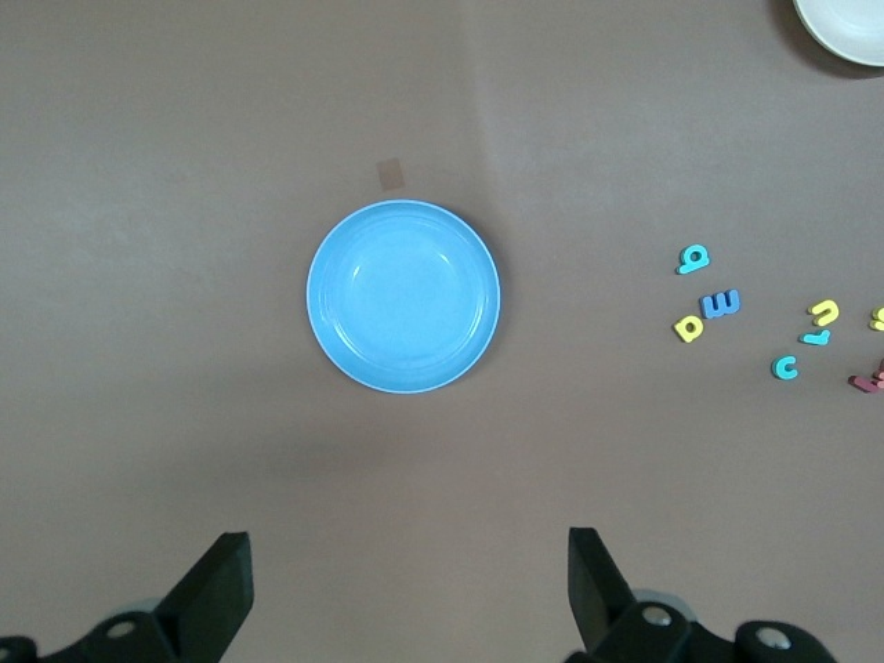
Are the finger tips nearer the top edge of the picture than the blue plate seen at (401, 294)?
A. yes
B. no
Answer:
B.
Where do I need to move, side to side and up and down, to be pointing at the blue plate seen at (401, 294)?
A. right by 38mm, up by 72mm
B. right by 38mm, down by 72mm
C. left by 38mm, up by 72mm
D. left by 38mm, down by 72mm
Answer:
C.
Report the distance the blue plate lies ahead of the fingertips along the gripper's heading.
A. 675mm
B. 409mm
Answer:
B.
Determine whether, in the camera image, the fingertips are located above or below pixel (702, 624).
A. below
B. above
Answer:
B.
